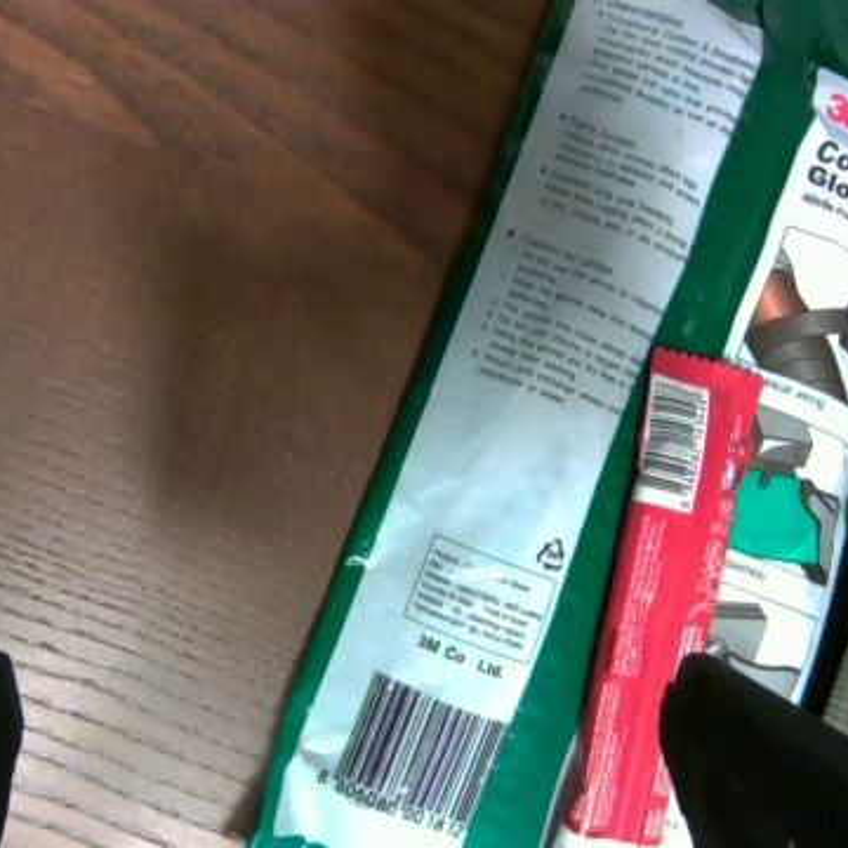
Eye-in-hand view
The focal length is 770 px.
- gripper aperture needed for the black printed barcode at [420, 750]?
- approximately 3.6 centimetres
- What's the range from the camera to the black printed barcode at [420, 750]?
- approximately 19.2 centimetres
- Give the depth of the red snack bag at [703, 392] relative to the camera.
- approximately 19.6 centimetres
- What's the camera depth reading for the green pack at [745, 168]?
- approximately 20.0 centimetres
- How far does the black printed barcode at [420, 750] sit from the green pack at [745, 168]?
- approximately 17.3 centimetres
